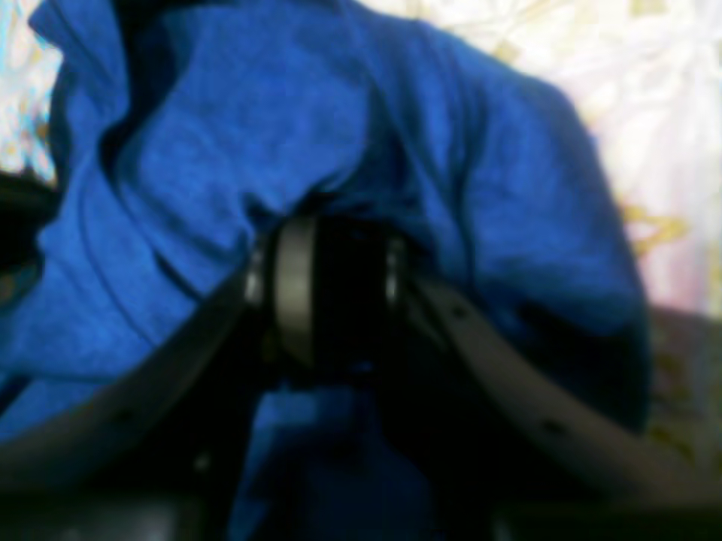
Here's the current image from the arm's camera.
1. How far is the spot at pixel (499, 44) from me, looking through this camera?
4.7 in
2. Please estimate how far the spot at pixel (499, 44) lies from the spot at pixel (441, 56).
1.0 in
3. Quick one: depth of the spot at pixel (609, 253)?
3.7 in
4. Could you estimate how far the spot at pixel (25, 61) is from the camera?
9.7 in
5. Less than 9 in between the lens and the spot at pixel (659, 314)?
yes
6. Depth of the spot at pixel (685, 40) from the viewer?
3.9 in
